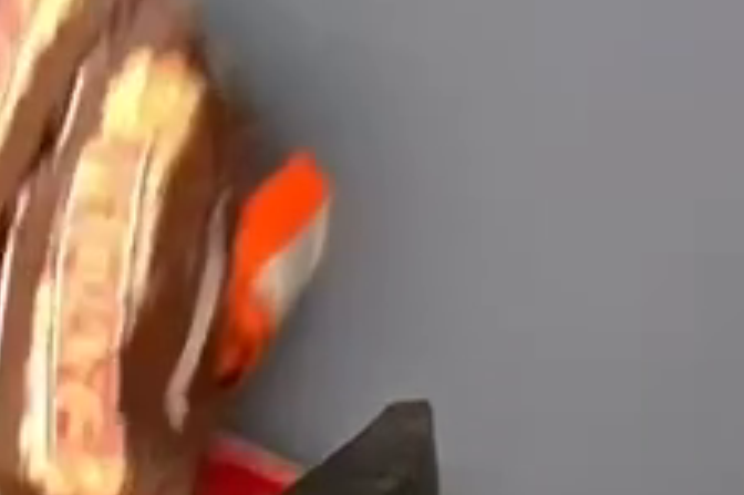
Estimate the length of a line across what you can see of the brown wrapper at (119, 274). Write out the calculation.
Physical span ≈ 3.8 cm
Opposite edges: (3, 267), (226, 281)
Span in pixels = √((226 − 3)² + (281 − 267)²) = 223 px
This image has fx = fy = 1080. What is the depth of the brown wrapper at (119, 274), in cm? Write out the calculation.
Distance from the camera = focal length × physical span ÷ span in pixels = 1080 × 3.8 ÷ 223 = 18.4 cm
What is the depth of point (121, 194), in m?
0.182
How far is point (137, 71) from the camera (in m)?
0.188
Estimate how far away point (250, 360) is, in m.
0.203
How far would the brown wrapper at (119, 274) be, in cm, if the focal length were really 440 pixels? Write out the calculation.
Distance from the camera = focal length × physical span ÷ span in pixels = 440 × 3.8 ÷ 223 = 7.5 cm
